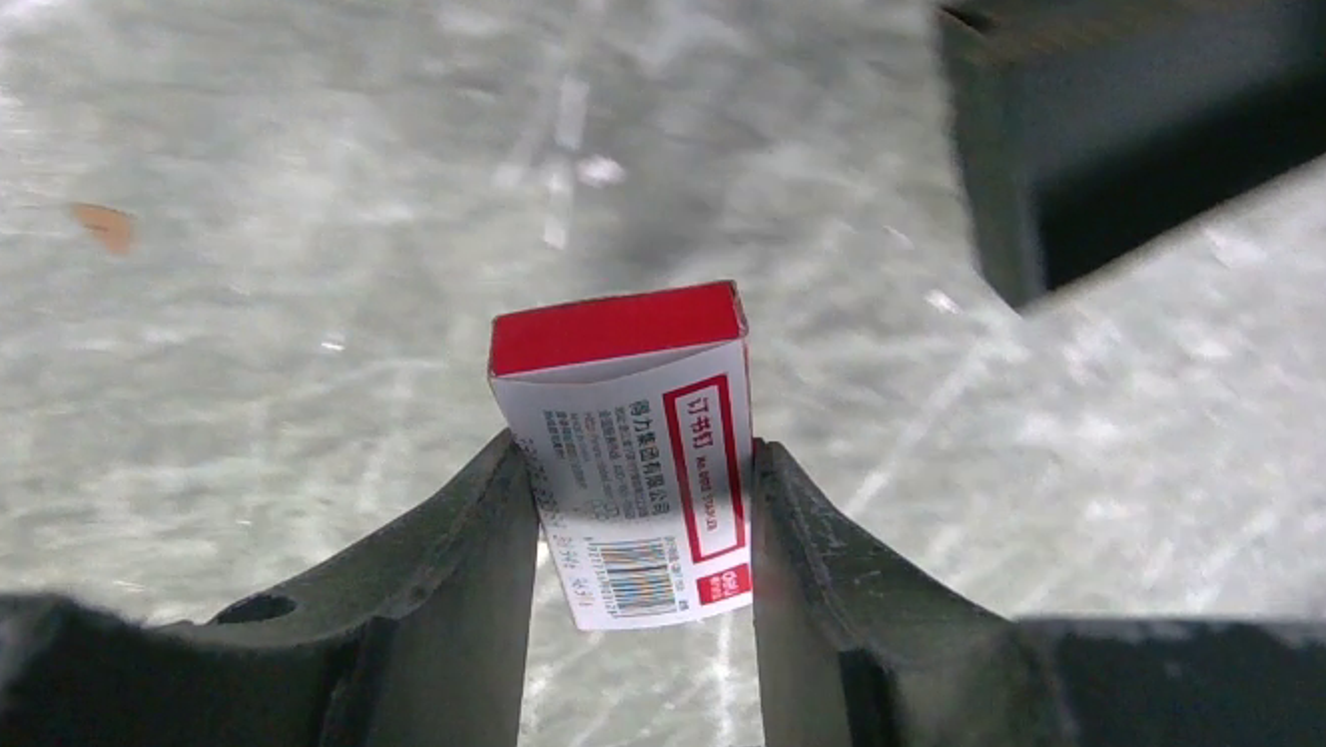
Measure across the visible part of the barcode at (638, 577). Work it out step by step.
Real size ≈ 1.2 cm
Endpoints: (602, 582), (669, 573)
Size in the image = √((669 − 602)² + (582 − 573)²) = 68 px
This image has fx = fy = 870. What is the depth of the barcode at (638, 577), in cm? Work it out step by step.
Distance = focal length × real size / size in the image = 870 × 1.2 / 68 = 15.4 cm
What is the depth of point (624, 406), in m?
0.12
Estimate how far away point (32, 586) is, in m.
0.22
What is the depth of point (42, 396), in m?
0.19
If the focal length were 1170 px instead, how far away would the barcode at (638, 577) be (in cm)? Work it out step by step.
Distance = focal length × real size / size in the image = 1170 × 1.2 / 68 = 20.6 cm
